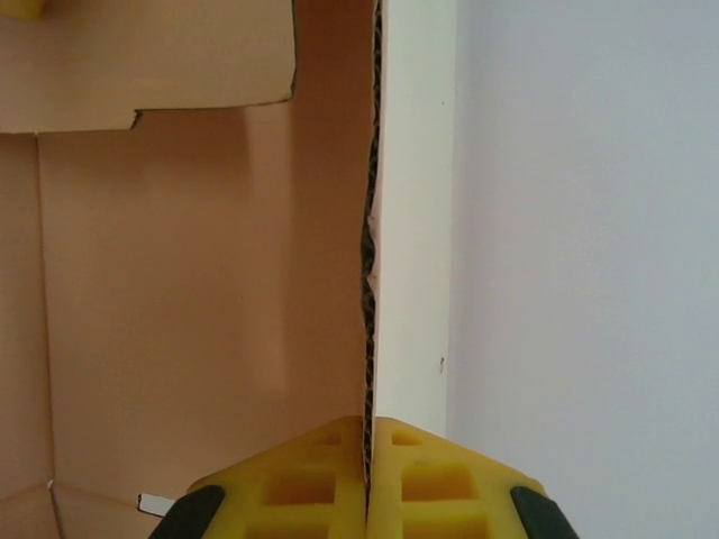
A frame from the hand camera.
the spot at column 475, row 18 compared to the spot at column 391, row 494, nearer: The spot at column 391, row 494
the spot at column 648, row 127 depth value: 15.5 inches
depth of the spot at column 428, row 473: 2.8 inches
